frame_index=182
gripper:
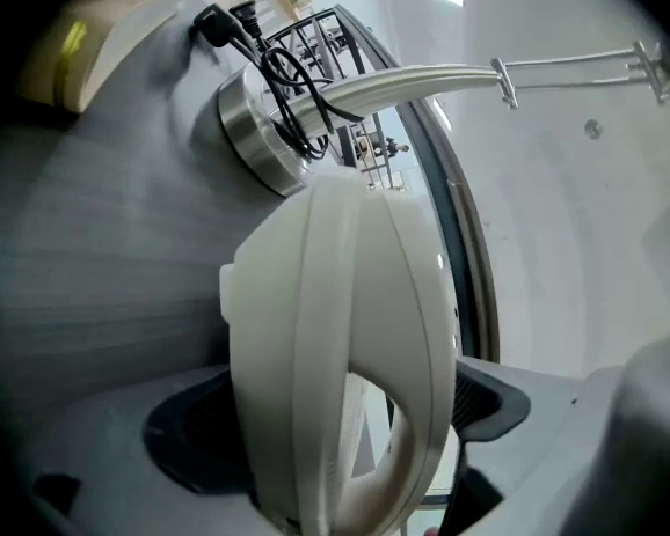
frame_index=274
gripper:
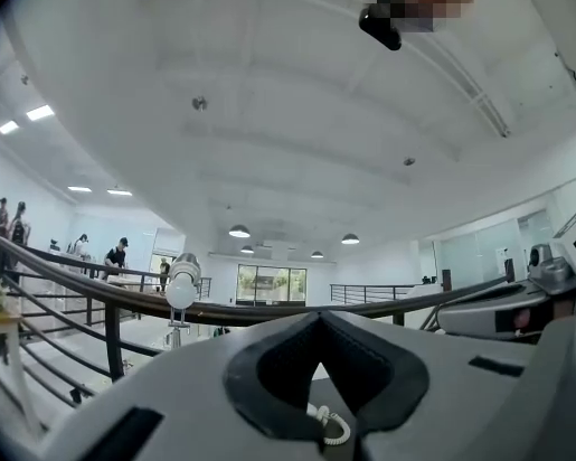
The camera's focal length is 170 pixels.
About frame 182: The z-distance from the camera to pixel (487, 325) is 0.25 m.
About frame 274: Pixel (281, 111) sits 2.57 m from the camera.
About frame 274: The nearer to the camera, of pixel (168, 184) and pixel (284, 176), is pixel (168, 184).
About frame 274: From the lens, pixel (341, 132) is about 2.81 m away.
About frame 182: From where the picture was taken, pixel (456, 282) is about 0.29 m away.
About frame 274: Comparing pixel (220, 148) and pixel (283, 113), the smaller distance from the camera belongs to pixel (283, 113).
